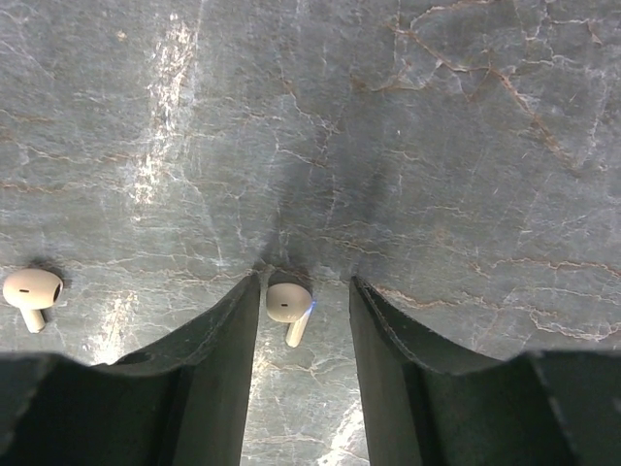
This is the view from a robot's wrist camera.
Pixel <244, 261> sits 14.8 centimetres from the camera.
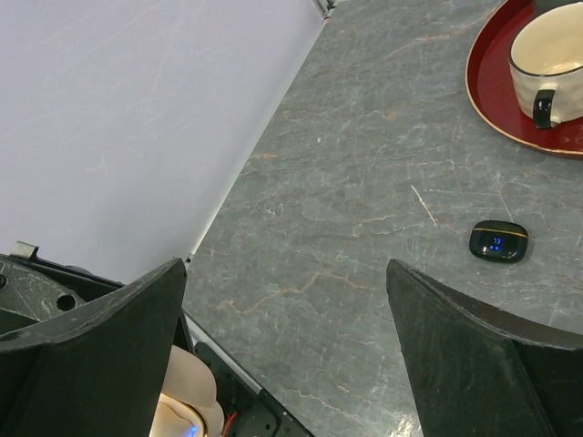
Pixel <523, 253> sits 35.7 centimetres from the camera.
